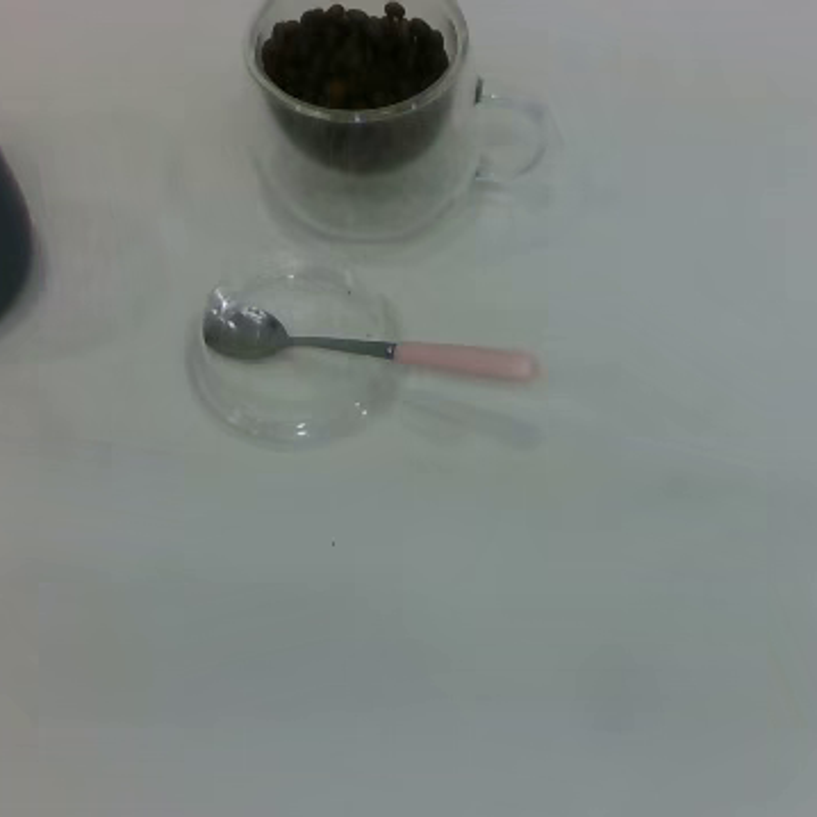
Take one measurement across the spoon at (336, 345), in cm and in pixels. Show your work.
True span ≈ 12.1 cm
Edges: (203, 317), (494, 379)
Span in pixels = √((494 - 203)² + (379 - 317)²) = 298 px
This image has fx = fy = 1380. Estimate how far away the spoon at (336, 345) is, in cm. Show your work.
Depth = focal length · true span / span in pixels = 1380 · 12.1 / 298 = 56.0 cm
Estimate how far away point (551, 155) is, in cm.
61.5
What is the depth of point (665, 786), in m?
0.477
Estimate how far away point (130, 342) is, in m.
0.566
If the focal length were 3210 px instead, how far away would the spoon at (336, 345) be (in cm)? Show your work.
Depth = focal length · true span / span in pixels = 3210 · 12.1 / 298 = 130.3 cm
